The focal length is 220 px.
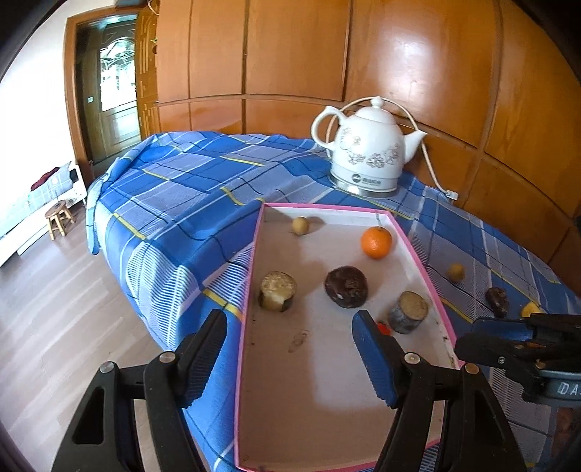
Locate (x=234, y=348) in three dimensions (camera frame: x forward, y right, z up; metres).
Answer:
(0.173, -0.046, -0.081)

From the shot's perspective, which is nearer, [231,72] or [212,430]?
[212,430]

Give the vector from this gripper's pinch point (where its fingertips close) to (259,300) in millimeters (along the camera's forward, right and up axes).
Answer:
(77, -28, -10)

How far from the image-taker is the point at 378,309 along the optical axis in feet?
0.70

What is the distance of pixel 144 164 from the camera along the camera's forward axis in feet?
1.75

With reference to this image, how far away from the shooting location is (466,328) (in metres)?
0.19

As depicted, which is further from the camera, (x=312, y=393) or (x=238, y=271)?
(x=238, y=271)

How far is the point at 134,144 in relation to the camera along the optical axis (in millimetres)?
2996

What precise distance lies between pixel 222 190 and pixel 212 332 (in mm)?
315

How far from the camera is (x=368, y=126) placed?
0.34 m

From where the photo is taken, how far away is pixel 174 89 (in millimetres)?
808

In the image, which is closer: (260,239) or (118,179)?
(260,239)

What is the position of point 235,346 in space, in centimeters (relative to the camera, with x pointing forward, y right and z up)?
(17.5, -4.6, -7.9)

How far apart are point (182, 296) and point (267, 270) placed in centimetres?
9.6

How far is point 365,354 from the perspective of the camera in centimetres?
9.2

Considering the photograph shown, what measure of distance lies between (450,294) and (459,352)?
6.34 inches

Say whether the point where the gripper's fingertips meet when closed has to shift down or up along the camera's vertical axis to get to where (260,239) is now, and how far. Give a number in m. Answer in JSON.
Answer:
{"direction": "up", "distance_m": 0.052}

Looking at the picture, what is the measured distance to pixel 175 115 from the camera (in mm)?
909

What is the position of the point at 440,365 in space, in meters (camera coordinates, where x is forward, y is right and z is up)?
(0.161, 0.149, -0.110)

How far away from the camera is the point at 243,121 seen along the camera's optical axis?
725 mm

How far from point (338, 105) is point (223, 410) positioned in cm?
68.3

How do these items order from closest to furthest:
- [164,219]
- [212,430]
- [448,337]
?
1. [212,430]
2. [448,337]
3. [164,219]

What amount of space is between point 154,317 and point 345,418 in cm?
22.5

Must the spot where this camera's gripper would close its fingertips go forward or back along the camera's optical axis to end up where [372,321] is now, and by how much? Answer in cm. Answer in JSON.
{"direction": "back", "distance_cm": 3.0}

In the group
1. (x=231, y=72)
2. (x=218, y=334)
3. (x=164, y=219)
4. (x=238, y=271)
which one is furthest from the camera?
(x=231, y=72)

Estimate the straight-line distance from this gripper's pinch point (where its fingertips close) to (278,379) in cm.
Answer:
7.3

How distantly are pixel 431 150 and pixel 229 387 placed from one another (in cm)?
61.7
